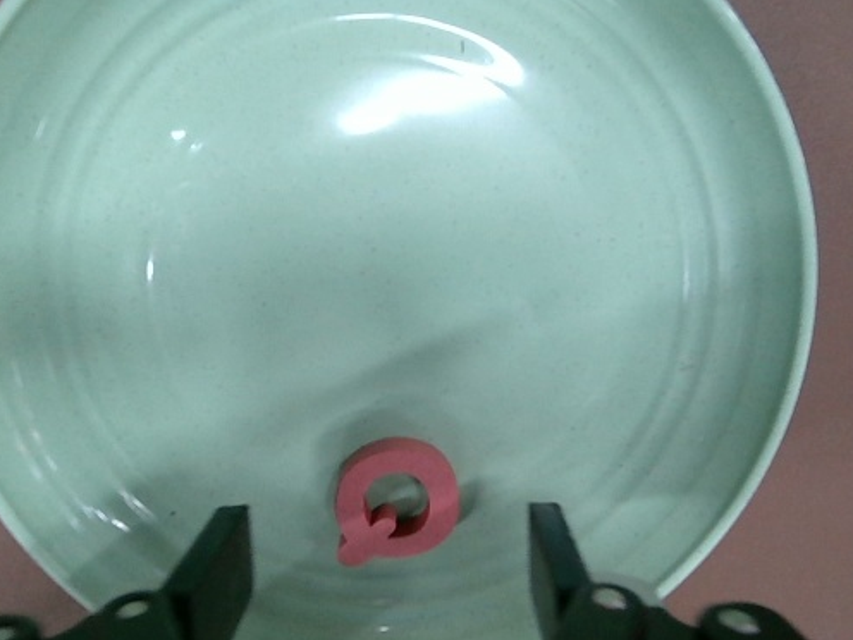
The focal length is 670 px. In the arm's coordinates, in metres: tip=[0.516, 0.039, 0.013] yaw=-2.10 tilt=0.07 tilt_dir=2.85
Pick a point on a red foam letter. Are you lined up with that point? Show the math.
Red foam letter: pixel (396, 501)
Going straight down, the gripper lands at: (390, 501)
Offset right in the picture ≈ 0.001 m
Offset up in the picture ≈ 0.000 m
Picture right, in the arm's axes = (cos(yaw), sin(yaw)) = (cos(-2.10), sin(-2.10)) = (-0.505, -0.863)
Picture up, in the arm's axes = (-sin(yaw), cos(yaw)) = (0.863, -0.505)
Move = offset right × picture right + offset up × picture up = 0.001 × (-0.505, -0.863) + 0.000 × (0.863, -0.505) = (-0.001, -0.001) m
New position = tip + move = (0.516, 0.039) + (-0.001, -0.001) = (0.515, 0.038) m
Distance to move = √((-0.001)² + (-0.001)²) = 0.001 m
Lined up (within 0.02 m)? 0.001 < 0.02, so yes
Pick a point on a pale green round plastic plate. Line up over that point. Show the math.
Pale green round plastic plate: pixel (136, 217)
Going straight down, the gripper lands at: (390, 501)
Offset right in the picture ≈ -0.060 m
Offset up in the picture ≈ 0.076 m
Picture right, in the arm's axes = (cos(yaw), sin(yaw)) = (cos(-2.10), sin(-2.10)) = (-0.505, -0.863)
Picture up, in the arm's axes = (-sin(yaw), cos(yaw)) = (0.863, -0.505)
Move = offset right × picture right + offset up × picture up = -0.060 × (-0.505, -0.863) + 0.076 × (0.863, -0.505) = (0.096, 0.013) m
New position = tip + move = (0.516, 0.039) + (0.096, 0.013) = (0.612, 0.052) m
Distance to move = √(0.096² + 0.013²) = 0.097 m
Lined up to begin with (within 0.02 m)? 0.097 ≥ 0.02, so no
